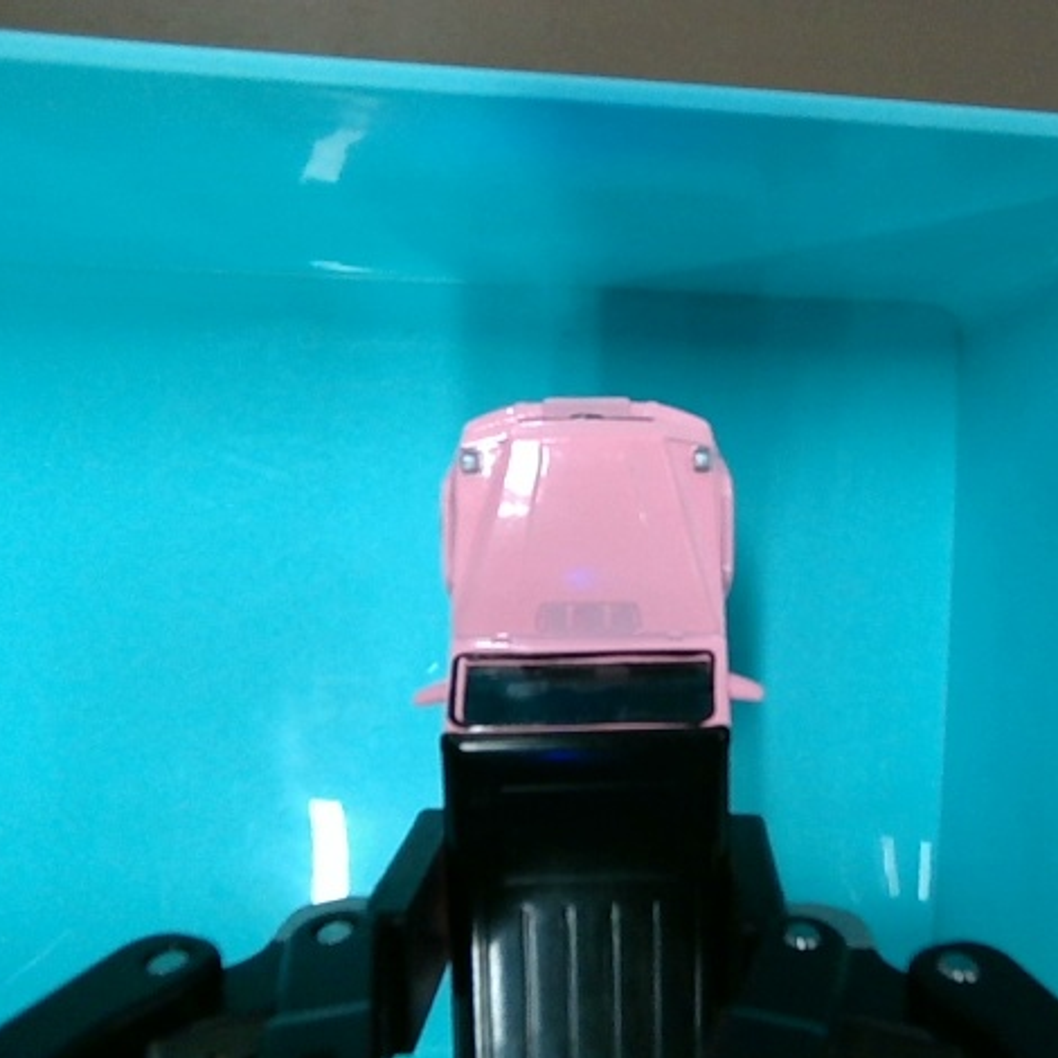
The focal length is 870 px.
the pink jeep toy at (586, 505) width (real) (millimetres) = 50
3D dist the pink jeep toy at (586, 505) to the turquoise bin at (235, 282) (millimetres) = 150
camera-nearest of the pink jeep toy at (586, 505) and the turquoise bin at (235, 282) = pink jeep toy
